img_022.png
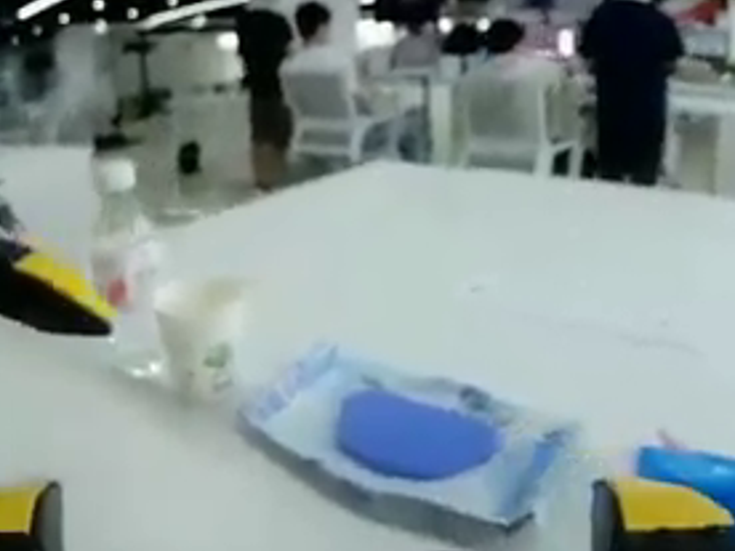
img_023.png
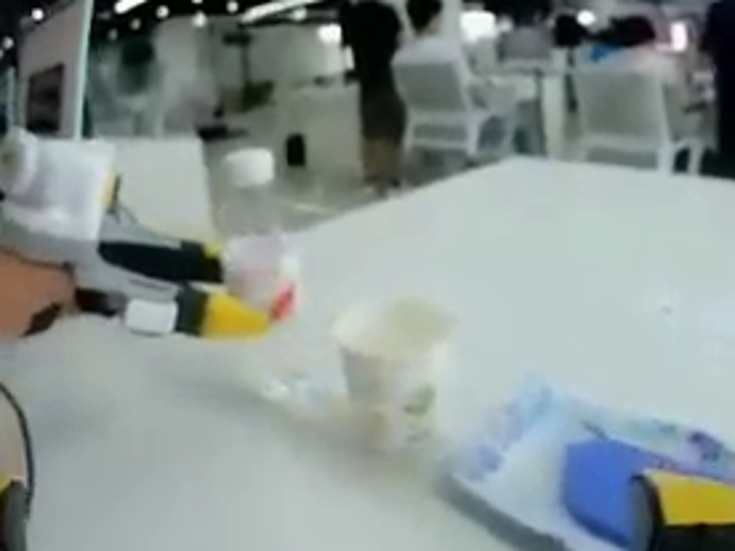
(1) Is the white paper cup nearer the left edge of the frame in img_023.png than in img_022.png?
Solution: no
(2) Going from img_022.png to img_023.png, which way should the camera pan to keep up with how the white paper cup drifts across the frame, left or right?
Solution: right
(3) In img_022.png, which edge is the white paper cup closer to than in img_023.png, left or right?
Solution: left
